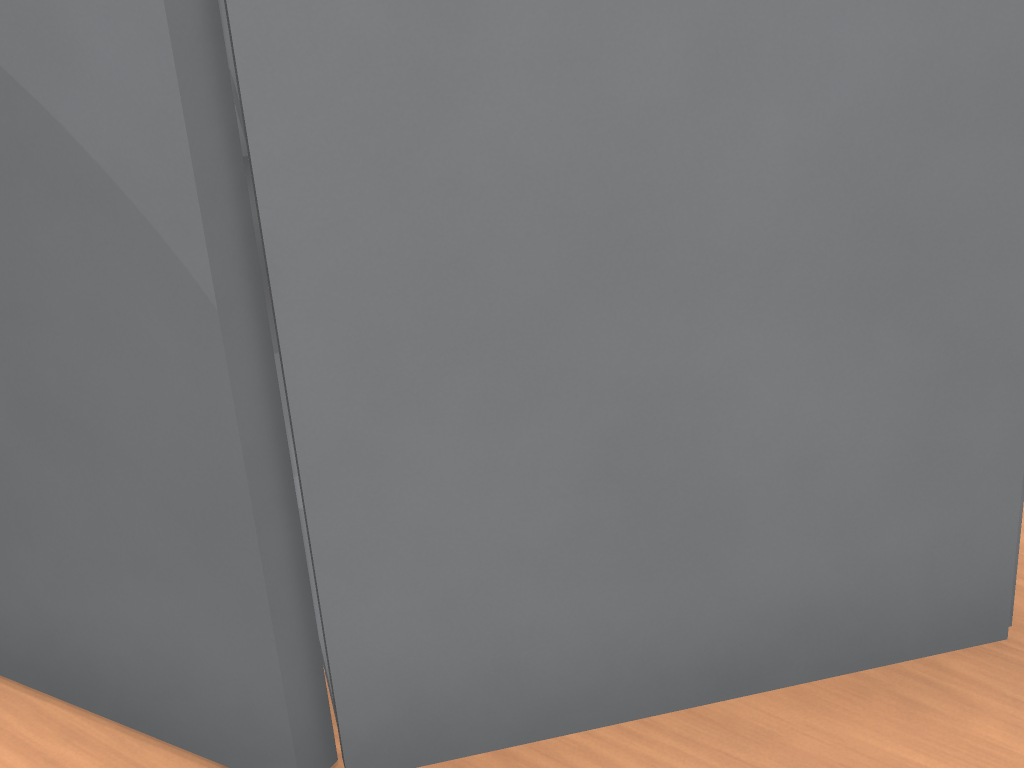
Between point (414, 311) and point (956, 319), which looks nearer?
point (414, 311)

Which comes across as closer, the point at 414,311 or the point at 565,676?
the point at 414,311

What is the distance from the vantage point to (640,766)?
396 mm

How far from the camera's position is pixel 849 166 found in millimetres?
352

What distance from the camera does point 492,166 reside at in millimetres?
333

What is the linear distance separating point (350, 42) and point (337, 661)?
143 millimetres

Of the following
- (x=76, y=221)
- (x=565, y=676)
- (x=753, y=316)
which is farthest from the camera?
(x=565, y=676)

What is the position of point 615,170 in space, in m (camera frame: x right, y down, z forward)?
(0.021, -0.043, 0.340)

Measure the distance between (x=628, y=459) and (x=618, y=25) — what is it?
9.8cm

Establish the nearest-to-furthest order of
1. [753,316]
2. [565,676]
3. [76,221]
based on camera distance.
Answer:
[76,221]
[753,316]
[565,676]

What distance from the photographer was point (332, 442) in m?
0.354

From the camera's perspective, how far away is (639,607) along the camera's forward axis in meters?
0.394

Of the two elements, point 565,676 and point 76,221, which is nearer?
point 76,221

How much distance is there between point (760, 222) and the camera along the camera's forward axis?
0.353 m

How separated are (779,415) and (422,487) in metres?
0.082

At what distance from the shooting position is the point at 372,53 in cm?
31.6

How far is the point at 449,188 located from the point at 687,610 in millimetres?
125

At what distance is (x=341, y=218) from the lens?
0.331m

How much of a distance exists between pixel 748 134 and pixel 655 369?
0.055 meters

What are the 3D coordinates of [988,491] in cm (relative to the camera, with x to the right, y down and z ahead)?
(11.3, 2.6, 40.3)

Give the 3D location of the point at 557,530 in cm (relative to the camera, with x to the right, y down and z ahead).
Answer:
(1.0, 3.3, 37.8)

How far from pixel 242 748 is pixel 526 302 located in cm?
12.9

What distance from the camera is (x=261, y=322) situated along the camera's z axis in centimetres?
34.1
